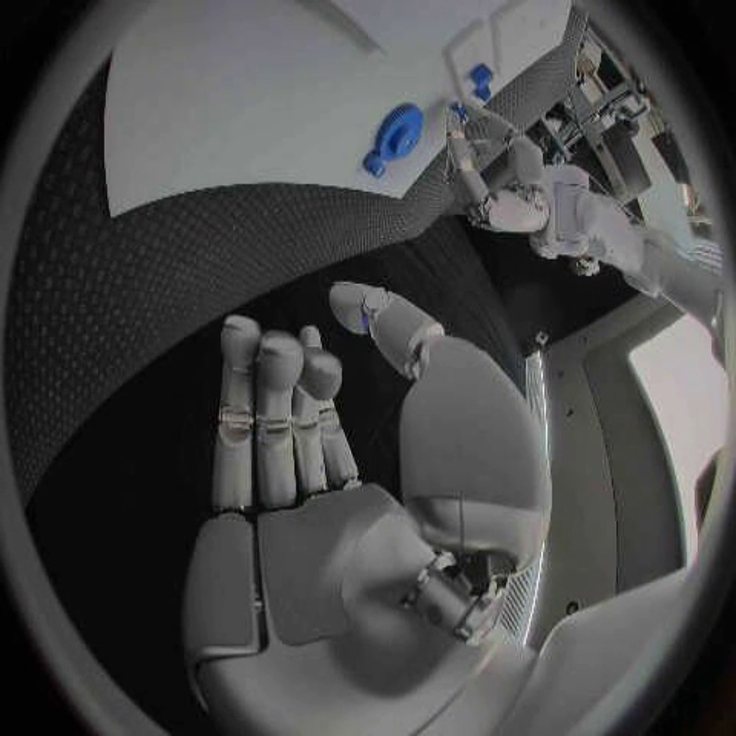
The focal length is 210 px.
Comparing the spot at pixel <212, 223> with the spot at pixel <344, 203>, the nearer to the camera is the spot at pixel <212, 223>.
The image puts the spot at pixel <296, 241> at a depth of 23 cm.
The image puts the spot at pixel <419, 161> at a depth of 24 cm.
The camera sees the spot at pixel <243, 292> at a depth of 22 cm.
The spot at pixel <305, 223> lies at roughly 21 cm from the camera.
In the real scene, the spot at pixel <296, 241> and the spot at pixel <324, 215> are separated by 4 cm, point to point.
